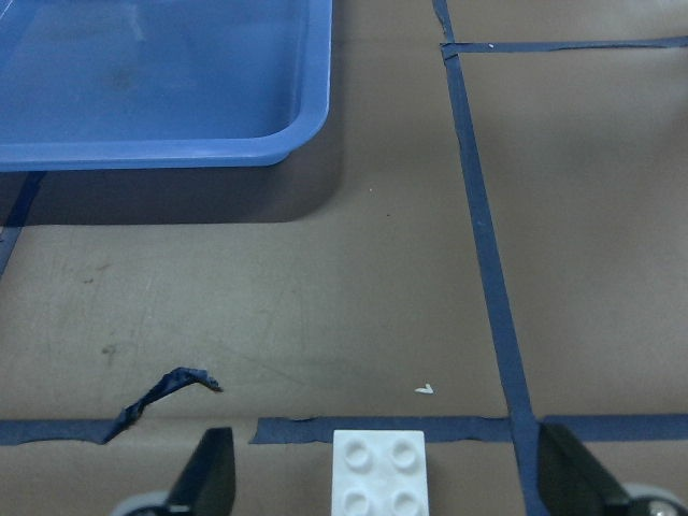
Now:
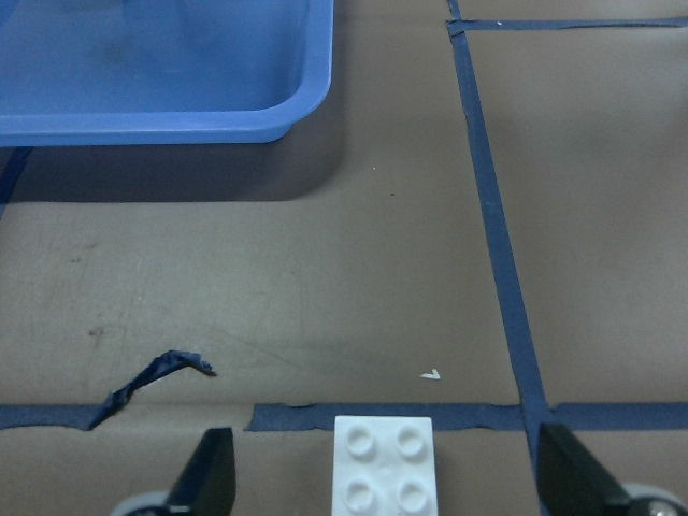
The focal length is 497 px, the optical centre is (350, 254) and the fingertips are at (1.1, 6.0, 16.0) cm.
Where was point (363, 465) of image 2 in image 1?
[360, 476]
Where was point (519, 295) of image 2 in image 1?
[508, 312]
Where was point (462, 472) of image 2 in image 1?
[453, 482]
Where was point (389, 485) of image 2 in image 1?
[384, 495]
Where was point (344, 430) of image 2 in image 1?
[342, 443]
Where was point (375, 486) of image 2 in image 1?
[371, 496]
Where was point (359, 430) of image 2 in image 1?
[356, 443]
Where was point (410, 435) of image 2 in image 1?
[403, 448]
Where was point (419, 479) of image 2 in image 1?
[412, 490]
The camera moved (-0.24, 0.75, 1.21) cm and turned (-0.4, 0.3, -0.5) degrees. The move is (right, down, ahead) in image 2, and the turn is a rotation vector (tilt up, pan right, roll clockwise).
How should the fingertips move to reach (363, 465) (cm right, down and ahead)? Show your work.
Same point in image 1: (360, 476)
Lens distortion: small
With the camera's turn undone = (360, 476) rotated by (0.4, -0.3, 0.5) degrees = (355, 472)
Disparity in x = 355 - 363 = -8 px, too small to triangulate
Estimated depth ≈ 15.4 cm
Right of the camera = (x - centre x) × depth / focal length = (363 - 350) × 15.4 / 497 = 0.4 cm
Down from the camera = (y - centre y) × depth / focal length = (465 - 254) × 15.4 / 497 = 6.5 cm
From the fingertips = (right, down, depth) - fingertips = (0.4, 6.5, 15.4) - (1.1, 6.0, 16.0) = (-0.7, 0.5, -0.6) cm
Is that point where the fingertips would close? yes
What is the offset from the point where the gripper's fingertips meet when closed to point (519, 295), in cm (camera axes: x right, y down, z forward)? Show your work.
Same point in image 1: (508, 312)
Lens distortion: small
With the camera's turn undone = (508, 312) rotated by (0.4, -0.3, 0.5) degrees = (505, 310)
Disparity in y = 310 - 295 = 15 px
Pixels from centre = 310 - 254 = 56 px
Depth = (focal length × move down - pixels from centre × move ahead) / disparity = (497 × 0.75 - 56 × 1.21) / 15 = (372.75 - 67.76) / 15 = 304.99 / 15 = 20.3 cm
Right of the camera = (x - centre x) × depth / focal length = (519 - 350) × 20.3 / 497 = 6.9 cm
Down from the camera = (y - centre y) × depth / focal length = (295 - 254) × 20.3 / 497 = 1.7 cm
From the fingertips = (right, down, depth) - fingertips = (6.9, 1.7, 20.3) - (1.1, 6.0, 16.0) = (5.8, -4.3, 4.3) cm
Is that point where the fingertips would close? no
